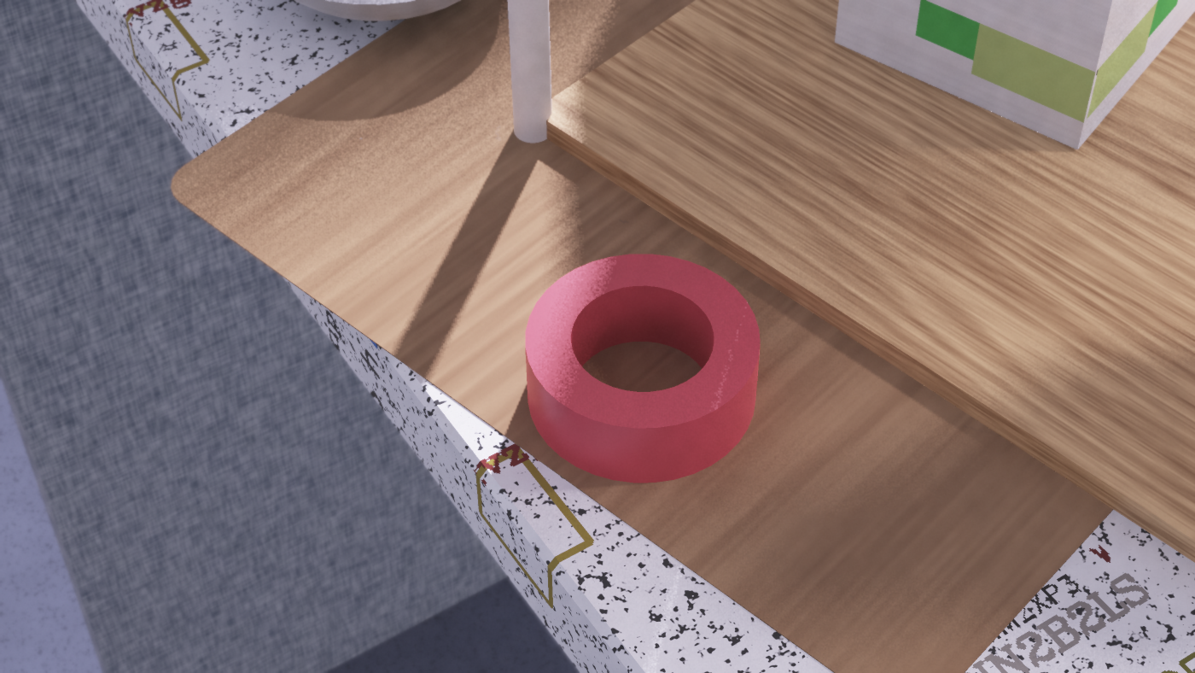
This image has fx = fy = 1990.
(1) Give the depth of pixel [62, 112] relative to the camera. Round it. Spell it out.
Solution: Forty inches.
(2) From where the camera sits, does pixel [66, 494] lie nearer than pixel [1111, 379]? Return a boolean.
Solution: False
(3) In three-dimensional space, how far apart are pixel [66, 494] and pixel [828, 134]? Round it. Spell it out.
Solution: Thirty-two inches.
